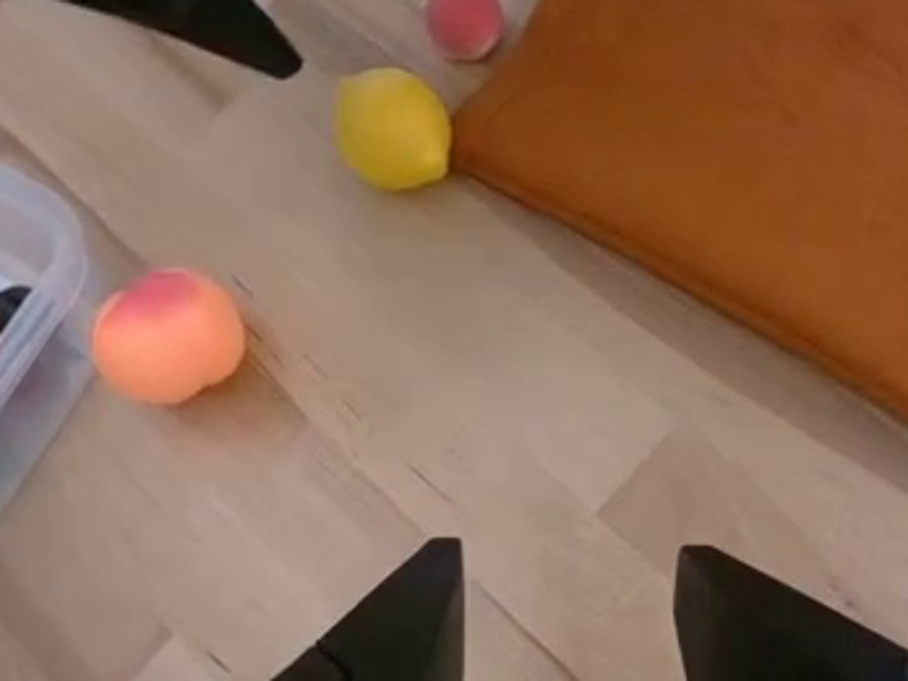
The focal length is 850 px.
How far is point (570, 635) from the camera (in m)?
0.30
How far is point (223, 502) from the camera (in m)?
0.33
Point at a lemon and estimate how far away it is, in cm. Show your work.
Position in the image: (392, 126)
Opposite edges: (392, 69), (392, 189)
Size in pixels = 189 - 69 = 120 px
True size ≈ 4.6 cm
Distance = focal length × true size / size in pixels = 850 × 4.6 / 120 = 32.6 cm
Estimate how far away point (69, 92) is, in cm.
39.5
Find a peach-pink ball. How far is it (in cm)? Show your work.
Position in the image: (165, 324)
Opposite edges: (99, 372), (233, 301)
Size in pixels = √((233 - 99)² + (372 - 301)²) = 152 px
True size ≈ 5.4 cm
Distance = focal length × true size / size in pixels = 850 × 5.4 / 152 = 30.2 cm
